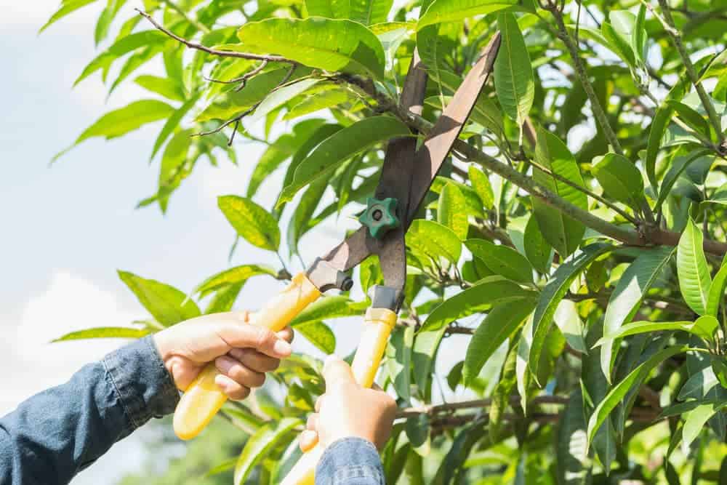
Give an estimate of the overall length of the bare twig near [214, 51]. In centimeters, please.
about 16.4 centimeters
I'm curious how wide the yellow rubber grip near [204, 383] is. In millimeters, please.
about 42 millimeters
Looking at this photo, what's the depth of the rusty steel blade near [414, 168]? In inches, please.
about 61.7 inches
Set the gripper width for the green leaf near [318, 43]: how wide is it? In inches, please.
about 1.9 inches
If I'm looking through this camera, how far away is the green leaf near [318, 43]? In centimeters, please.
about 138.1 centimeters
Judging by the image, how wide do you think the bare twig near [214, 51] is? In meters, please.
about 0.005 meters
